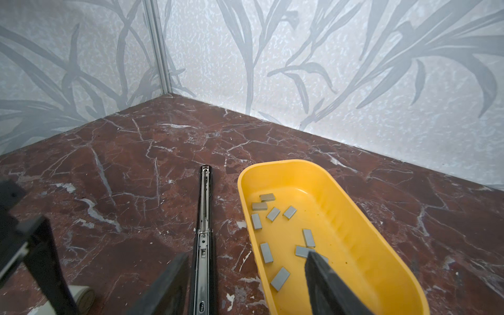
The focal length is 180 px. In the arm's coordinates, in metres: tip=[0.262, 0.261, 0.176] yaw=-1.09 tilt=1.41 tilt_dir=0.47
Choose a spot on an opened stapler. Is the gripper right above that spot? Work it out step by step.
Opened stapler: pixel (205, 207)
Going straight down, the gripper lands: below the image
Error right in the image ≈ -0.059 m
Error up in the image ≈ 0.147 m
Image right, in the arm's axes = (cos(yaw), sin(yaw)) = (cos(-1.09), sin(-1.09)) = (0.462, -0.887)
Image up, in the arm's axes = (-sin(yaw), cos(yaw)) = (0.887, 0.462)
Move = error right * image right + error up * image up = -0.059 * (0.462, -0.887) + 0.147 * (0.887, 0.462) = (0.103, 0.120) m
New position = tip + move = (0.262, 0.261) + (0.103, 0.120) = (0.365, 0.381) m
Distance to move = sqrt(0.103^2 + 0.120^2) = 0.158 m
Lined up (within 0.02 m)? 0.158 >= 0.02, so no
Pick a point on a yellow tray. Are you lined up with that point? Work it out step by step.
Yellow tray: pixel (286, 163)
Going straight down, the gripper lands: below the image
Error right in the image ≈ 0.085 m
Error up in the image ≈ 0.219 m
Image right, in the arm's axes = (cos(yaw), sin(yaw)) = (cos(-1.09), sin(-1.09)) = (0.462, -0.887)
Image up, in the arm's axes = (-sin(yaw), cos(yaw)) = (0.887, 0.462)
Move = error right * image right + error up * image up = 0.085 * (0.462, -0.887) + 0.219 * (0.887, 0.462) = (0.234, 0.026) m
New position = tip + move = (0.262, 0.261) + (0.234, 0.026) = (0.496, 0.287) m
Distance to move = sqrt(0.234^2 + 0.026^2) = 0.235 m
Lined up (within 0.02 m)? 0.235 >= 0.02, so no
